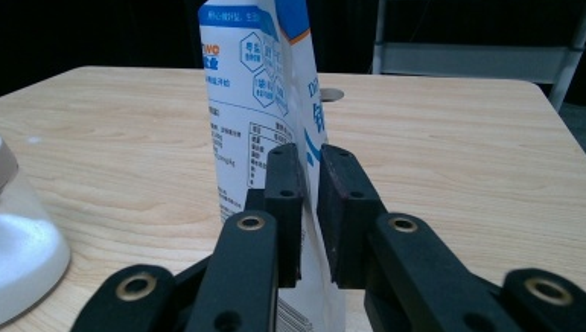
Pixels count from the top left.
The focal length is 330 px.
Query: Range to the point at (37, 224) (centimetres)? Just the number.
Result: 19.2
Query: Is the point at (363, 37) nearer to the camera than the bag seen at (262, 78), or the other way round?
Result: bag seen at (262, 78)
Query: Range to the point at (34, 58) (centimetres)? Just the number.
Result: 109.1
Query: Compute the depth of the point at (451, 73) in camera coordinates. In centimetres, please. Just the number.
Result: 147.6
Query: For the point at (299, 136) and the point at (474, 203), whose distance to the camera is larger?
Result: point at (474, 203)
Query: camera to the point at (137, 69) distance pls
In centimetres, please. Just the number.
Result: 61.3
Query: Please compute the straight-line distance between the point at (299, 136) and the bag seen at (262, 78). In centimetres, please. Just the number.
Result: 2.3
